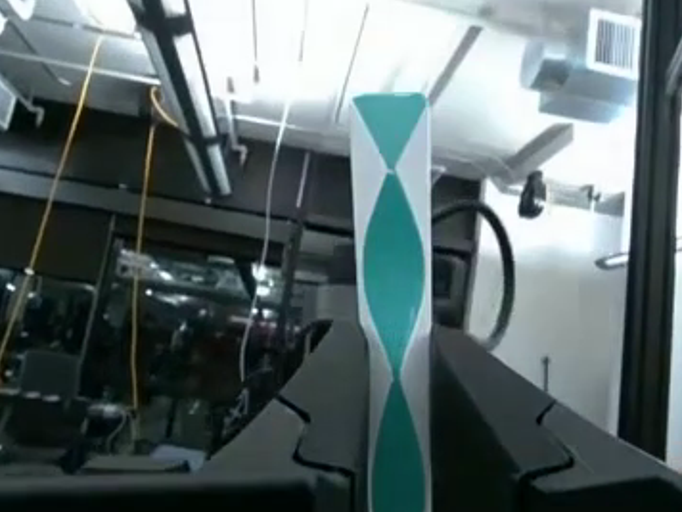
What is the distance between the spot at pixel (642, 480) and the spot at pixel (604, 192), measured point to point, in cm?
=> 517.4 centimetres
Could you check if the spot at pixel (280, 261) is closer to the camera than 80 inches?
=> nope
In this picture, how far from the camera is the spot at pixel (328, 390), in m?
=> 0.079 metres
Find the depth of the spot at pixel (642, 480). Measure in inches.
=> 1.7 inches
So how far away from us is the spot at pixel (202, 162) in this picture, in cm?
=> 364.6 centimetres
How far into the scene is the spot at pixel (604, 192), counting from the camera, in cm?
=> 478.2 centimetres
